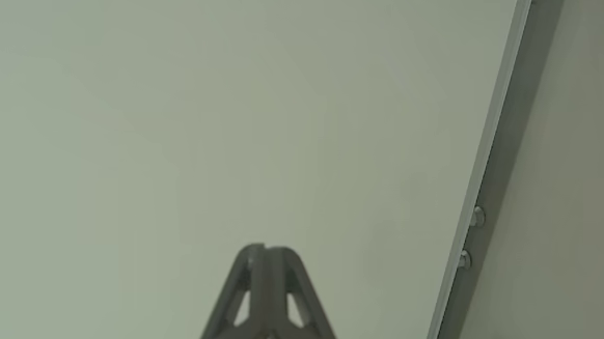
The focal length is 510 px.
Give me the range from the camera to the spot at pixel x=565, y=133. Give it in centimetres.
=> 72.6 centimetres
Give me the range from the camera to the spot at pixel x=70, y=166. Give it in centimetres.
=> 67.6 centimetres
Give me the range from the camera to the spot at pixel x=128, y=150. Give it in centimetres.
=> 68.5 centimetres
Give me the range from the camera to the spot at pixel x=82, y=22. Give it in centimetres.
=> 60.9 centimetres
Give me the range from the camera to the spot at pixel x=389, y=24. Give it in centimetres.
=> 68.2 centimetres
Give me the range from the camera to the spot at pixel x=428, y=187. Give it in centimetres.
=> 79.9 centimetres
